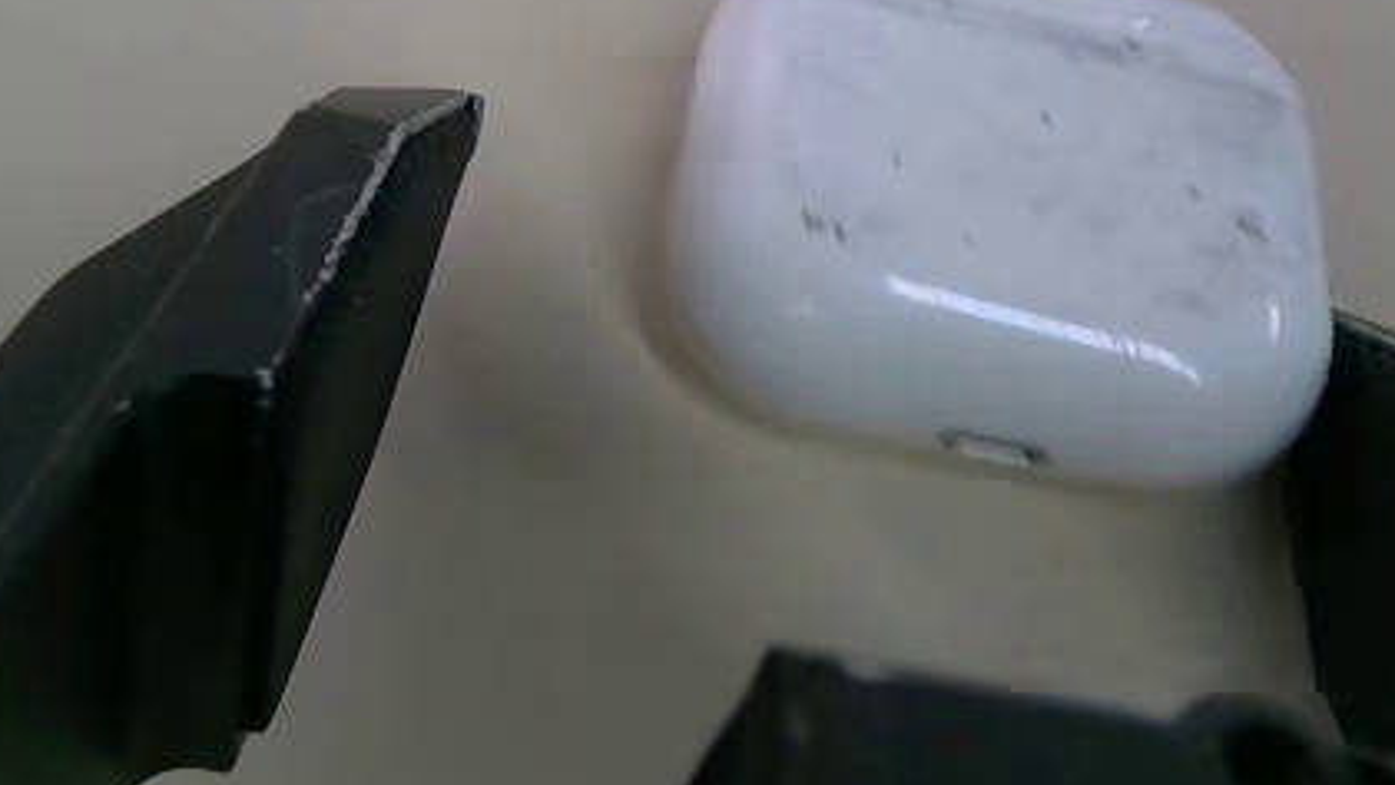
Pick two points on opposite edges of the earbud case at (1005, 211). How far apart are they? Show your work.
True span ~ 4.6 cm
Endpoints: (678, 152), (1327, 269)
Span in pixels = sqrt((1327 - 678)**2 + (269 - 152)**2) = 659 px
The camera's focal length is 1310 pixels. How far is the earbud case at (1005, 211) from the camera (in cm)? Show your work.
Distance from the camera = focal length * true span / span in pixels = 1310 * 4.6 / 659 = 9.1 cm
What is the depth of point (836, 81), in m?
0.093
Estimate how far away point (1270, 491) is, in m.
0.100
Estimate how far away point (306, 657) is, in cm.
7.4
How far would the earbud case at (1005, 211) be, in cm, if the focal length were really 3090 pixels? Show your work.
Distance from the camera = focal length * true span / span in pixels = 3090 * 4.6 / 659 = 21.6 cm
